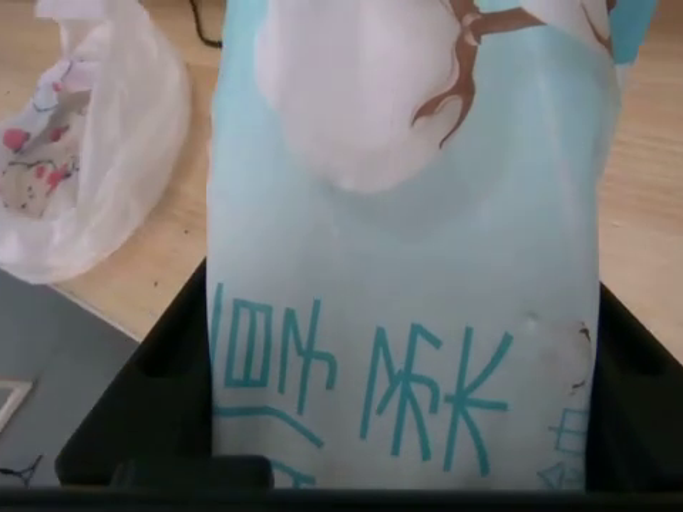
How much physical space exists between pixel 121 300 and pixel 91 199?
0.091m

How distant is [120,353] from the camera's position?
147.2cm

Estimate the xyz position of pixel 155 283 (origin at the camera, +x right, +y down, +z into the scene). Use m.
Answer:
(-0.162, 0.024, 0.409)

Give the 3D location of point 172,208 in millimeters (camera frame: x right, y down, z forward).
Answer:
(-157, -45, 437)

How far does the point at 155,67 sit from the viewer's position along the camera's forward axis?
0.459 m

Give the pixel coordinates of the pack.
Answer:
[413, 270]

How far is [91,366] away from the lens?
4.951ft

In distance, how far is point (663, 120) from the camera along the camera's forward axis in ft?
1.076

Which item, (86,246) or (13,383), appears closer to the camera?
(86,246)

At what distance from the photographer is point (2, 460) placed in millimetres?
1501

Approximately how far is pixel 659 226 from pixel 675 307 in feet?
0.185

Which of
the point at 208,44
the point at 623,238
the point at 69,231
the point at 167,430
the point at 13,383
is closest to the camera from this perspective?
the point at 167,430

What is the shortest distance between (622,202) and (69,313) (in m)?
1.755

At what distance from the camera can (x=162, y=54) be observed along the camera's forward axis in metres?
0.472

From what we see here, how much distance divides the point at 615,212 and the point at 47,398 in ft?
5.710

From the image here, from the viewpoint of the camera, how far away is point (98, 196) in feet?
1.323

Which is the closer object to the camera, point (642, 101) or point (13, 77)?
point (642, 101)

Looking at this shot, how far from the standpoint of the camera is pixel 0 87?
0.654 metres
